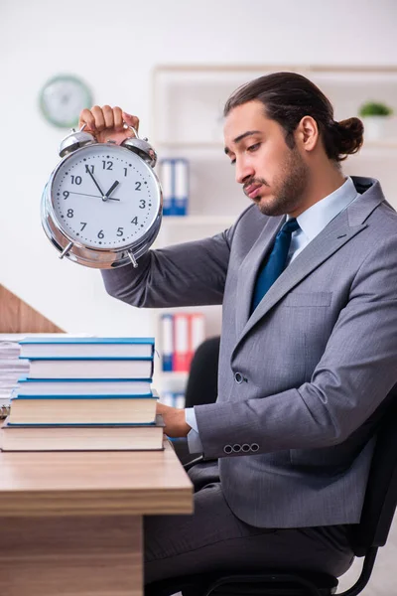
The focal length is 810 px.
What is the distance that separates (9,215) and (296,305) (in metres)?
3.62

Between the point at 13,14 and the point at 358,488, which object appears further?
the point at 13,14

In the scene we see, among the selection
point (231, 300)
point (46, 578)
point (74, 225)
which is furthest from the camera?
point (231, 300)

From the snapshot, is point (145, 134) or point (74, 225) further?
point (145, 134)

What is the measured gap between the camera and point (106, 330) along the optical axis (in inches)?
190

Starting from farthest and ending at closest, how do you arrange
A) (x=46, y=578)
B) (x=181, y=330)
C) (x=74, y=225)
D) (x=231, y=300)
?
1. (x=181, y=330)
2. (x=231, y=300)
3. (x=74, y=225)
4. (x=46, y=578)

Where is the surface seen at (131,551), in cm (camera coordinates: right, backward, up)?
(-9, -105, -33)

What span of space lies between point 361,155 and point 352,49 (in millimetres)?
646

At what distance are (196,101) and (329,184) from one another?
336 centimetres

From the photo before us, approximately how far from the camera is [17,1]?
4.74 meters

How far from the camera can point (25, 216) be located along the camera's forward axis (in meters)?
4.80

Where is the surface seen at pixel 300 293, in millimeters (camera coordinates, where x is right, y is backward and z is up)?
(183, -1454, 8)

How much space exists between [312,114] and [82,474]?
0.96 m

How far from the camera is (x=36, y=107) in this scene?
4.78m

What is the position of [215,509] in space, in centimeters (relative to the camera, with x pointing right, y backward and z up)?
(3, -142, -37)

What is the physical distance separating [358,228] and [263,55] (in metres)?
3.67

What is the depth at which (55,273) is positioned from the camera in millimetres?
4801

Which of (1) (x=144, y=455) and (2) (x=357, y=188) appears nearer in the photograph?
(1) (x=144, y=455)

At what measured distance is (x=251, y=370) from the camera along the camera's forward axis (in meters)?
1.47

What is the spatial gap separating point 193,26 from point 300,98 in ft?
11.2

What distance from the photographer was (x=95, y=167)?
52.9 inches

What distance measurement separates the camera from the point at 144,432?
1.17m

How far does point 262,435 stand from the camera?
126 cm
